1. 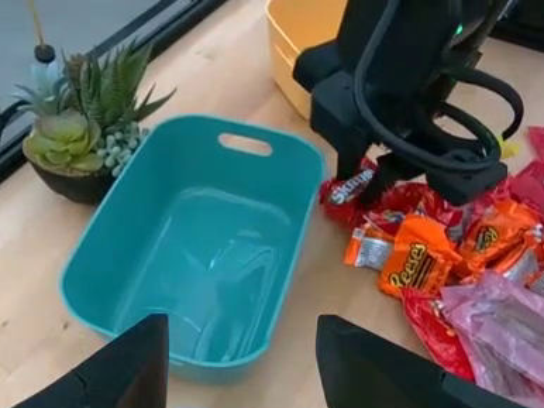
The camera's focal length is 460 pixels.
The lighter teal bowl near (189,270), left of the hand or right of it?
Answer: For the lighter teal bowl near (189,270), it's left.
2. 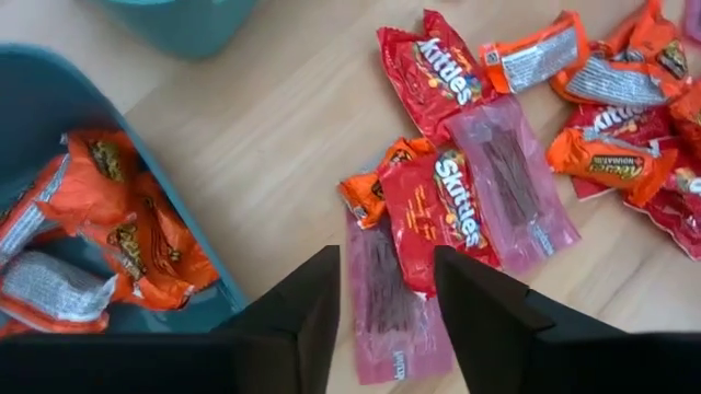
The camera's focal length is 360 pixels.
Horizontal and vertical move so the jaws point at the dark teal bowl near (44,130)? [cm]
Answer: 16.6cm to the left and 2.8cm up in the end effector's frame.
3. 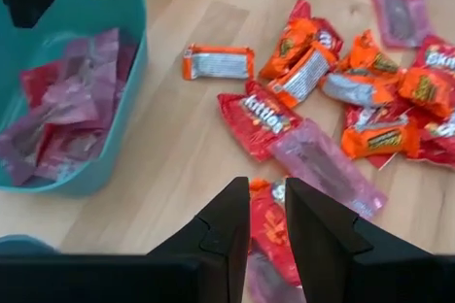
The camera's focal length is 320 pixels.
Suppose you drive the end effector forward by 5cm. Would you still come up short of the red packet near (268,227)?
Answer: yes
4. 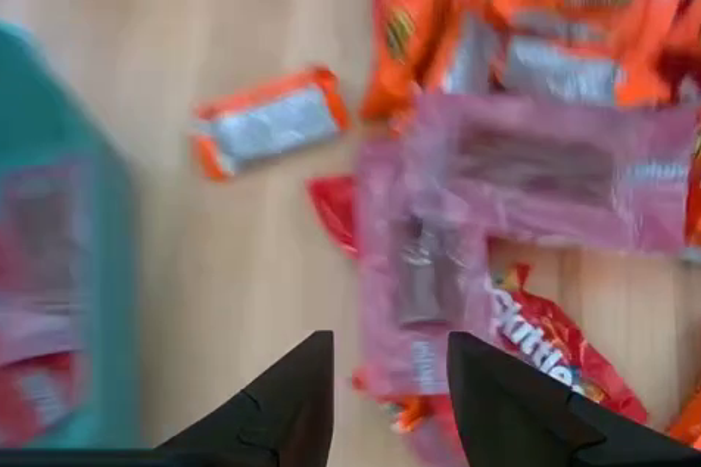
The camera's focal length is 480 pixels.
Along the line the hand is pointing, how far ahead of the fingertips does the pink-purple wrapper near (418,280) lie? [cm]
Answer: Close to 8.4cm.
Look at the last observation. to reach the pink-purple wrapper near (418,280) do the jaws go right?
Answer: yes
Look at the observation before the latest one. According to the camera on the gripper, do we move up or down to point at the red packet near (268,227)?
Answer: Down in the wrist-cam view.
